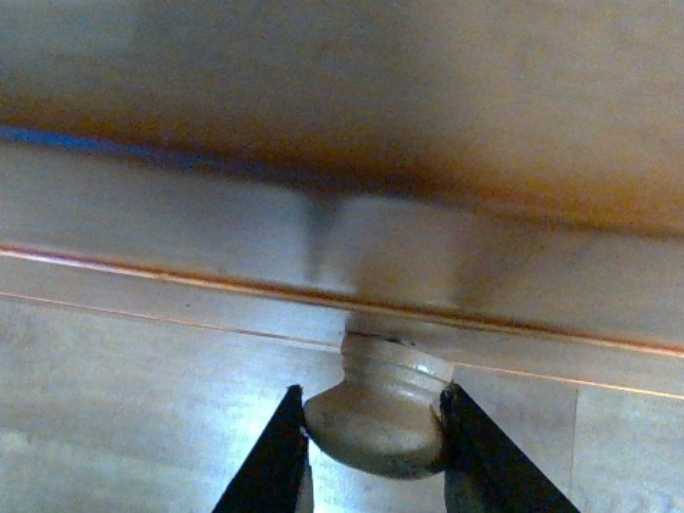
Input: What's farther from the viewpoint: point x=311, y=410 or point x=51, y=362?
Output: point x=51, y=362
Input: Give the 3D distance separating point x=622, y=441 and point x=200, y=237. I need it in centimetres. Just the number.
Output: 42.1
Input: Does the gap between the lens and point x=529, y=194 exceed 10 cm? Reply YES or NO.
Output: NO
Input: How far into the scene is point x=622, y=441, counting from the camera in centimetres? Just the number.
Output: 40.5
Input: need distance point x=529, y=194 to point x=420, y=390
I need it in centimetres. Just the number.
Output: 4.5
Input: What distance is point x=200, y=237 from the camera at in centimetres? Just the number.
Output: 6.9
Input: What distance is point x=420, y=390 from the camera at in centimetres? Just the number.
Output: 8.8
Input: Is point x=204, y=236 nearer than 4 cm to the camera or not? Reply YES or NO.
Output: NO
